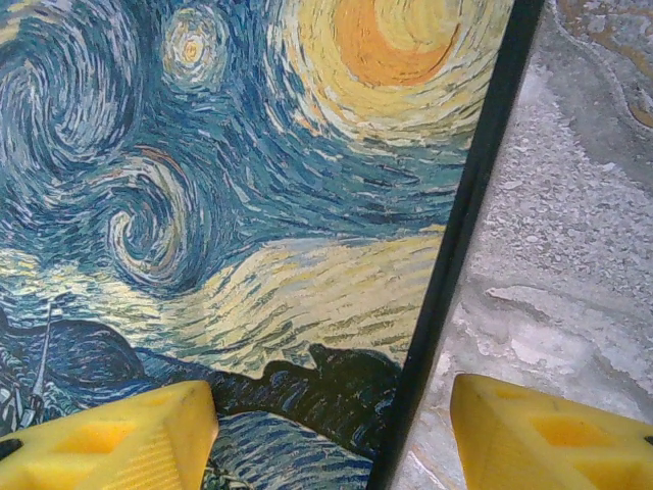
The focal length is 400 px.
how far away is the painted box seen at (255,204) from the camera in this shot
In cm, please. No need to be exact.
Roughly 10 centimeters from the viewpoint.
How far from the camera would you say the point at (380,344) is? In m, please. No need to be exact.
Around 0.09 meters.
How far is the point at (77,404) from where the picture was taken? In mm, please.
The camera is 112 millimeters from the point at (77,404).
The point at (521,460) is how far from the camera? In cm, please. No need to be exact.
The point at (521,460) sits about 6 centimeters away.
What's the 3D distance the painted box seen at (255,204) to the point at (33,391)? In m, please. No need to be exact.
0.09 meters or so.
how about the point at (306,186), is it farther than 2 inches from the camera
Yes
